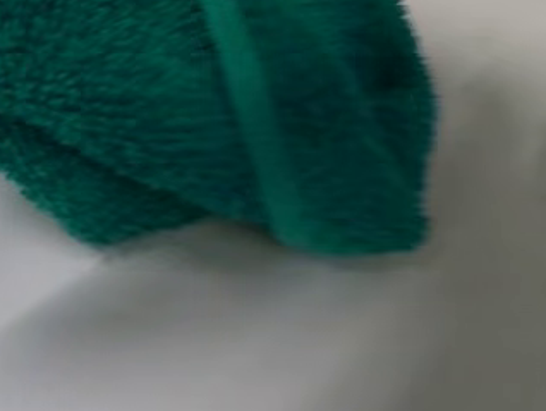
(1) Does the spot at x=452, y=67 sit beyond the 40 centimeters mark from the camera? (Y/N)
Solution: N.
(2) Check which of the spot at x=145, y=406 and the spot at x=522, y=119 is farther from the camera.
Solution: The spot at x=522, y=119.
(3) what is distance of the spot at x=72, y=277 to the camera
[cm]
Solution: 15.7 centimeters.
